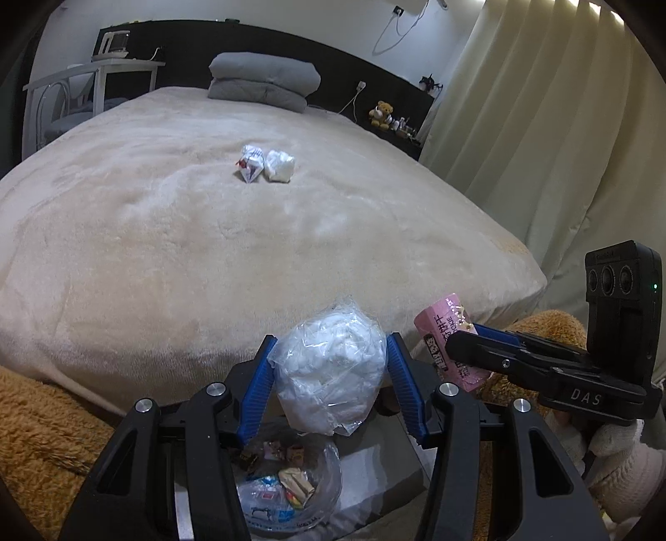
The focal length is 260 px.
### dist the spot at (259, 139) to the bin bag at (291, 495)?
~762 millimeters.

### Compute the depth of the spot at (172, 325) in camera coordinates.
~171 millimeters.

### Which one is deeper in the image, the spot at (513, 380) or the bin bag at (291, 495)?
The bin bag at (291, 495).

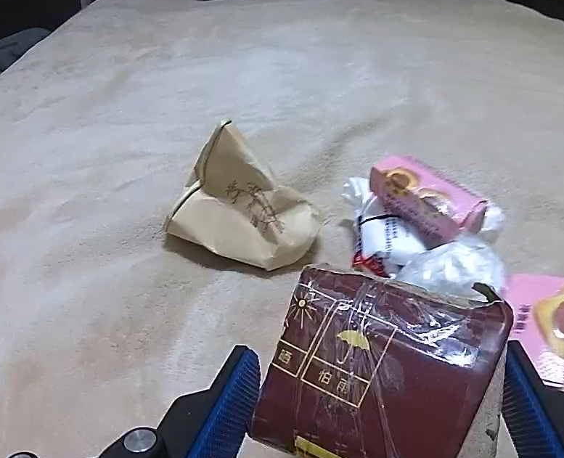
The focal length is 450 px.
### dist the crumpled tan paper bag at (240, 215) to the dark red plastic-wrapped packet at (378, 375)?
~178 millimeters.

### Compute the depth of the crumpled tan paper bag at (240, 215) in camera coordinates.
~264 millimeters.

### Which one is deeper in the image, the dark red plastic-wrapped packet at (378, 375) or the pink cardboard snack box at (425, 201)?
The pink cardboard snack box.

